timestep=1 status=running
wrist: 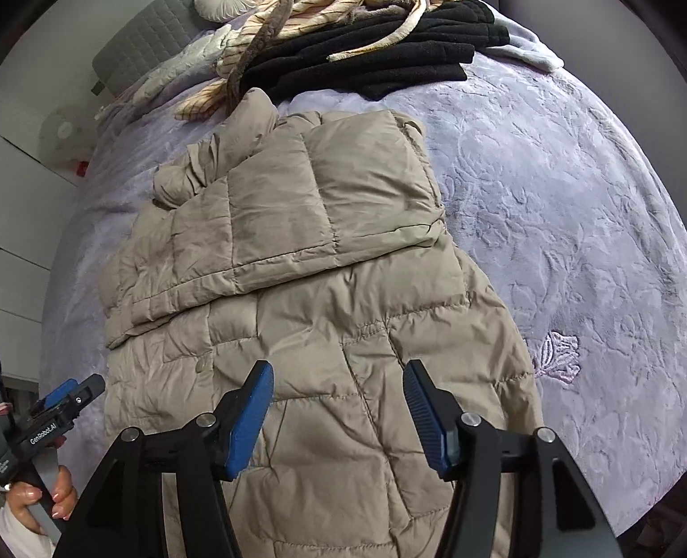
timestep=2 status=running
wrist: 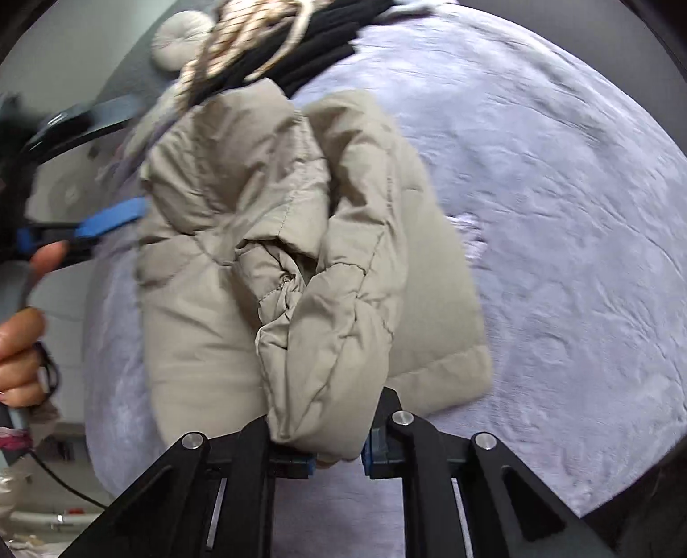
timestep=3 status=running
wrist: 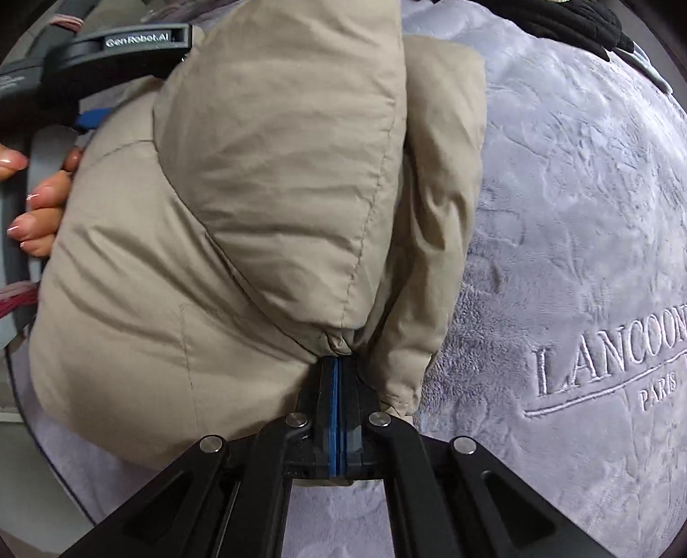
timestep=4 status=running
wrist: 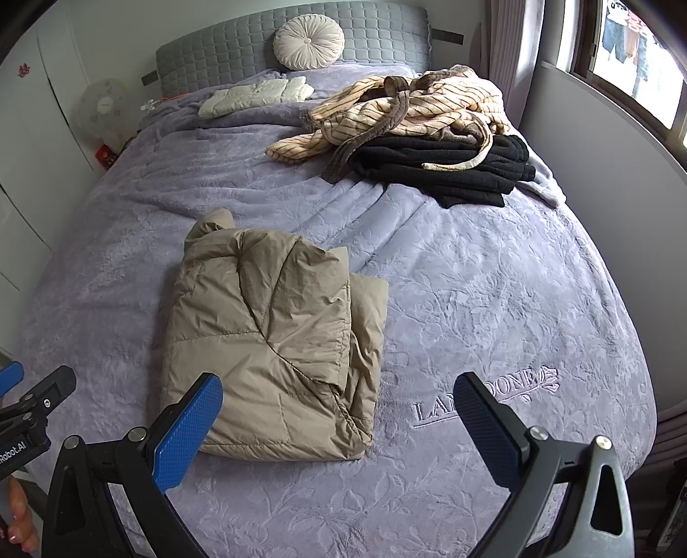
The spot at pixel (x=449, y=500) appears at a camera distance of twenty-three centimetres.
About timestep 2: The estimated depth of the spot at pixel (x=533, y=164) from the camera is nineteen centimetres.
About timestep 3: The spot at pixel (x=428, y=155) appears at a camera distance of ten centimetres.
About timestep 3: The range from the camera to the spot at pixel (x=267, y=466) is six centimetres.
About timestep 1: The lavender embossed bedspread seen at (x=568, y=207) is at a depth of twenty-one centimetres.
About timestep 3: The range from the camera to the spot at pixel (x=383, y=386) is eleven centimetres.
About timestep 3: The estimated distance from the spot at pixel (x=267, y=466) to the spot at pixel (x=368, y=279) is eight centimetres.
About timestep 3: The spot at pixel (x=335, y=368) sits eleven centimetres from the camera.
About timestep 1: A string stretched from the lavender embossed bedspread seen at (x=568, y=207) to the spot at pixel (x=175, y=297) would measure forty-three centimetres.
